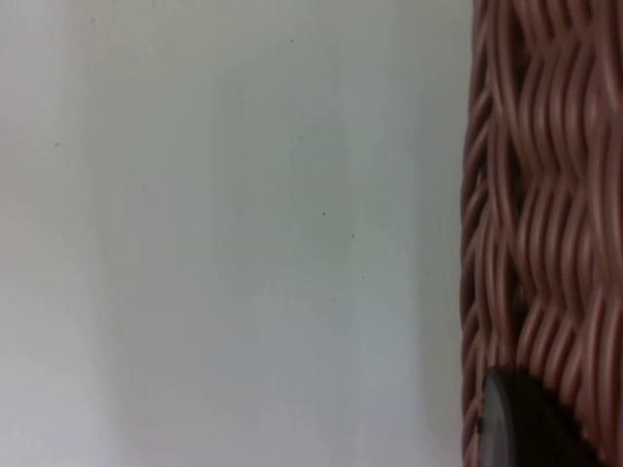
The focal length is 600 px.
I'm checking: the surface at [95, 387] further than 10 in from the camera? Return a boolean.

false

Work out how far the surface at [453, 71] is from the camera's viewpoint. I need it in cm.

About 24.9 cm.

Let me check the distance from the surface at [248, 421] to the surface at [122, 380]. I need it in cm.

About 5.1 cm apart.

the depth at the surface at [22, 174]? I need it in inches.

It's about 7.4 in away.

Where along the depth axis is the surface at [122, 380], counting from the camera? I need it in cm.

It's about 20.7 cm away.

